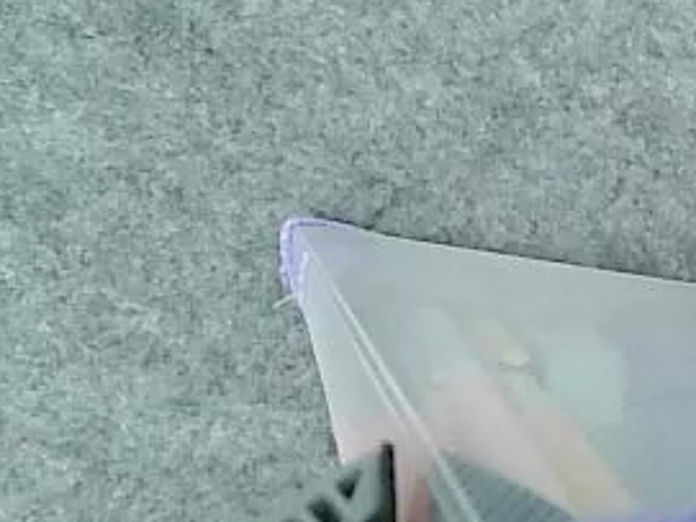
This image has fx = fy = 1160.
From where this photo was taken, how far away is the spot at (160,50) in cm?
about 30.3 cm

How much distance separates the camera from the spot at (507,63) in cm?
about 31.2 cm

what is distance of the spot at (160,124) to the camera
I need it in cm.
about 29.9 cm

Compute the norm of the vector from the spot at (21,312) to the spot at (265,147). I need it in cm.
about 7.1 cm

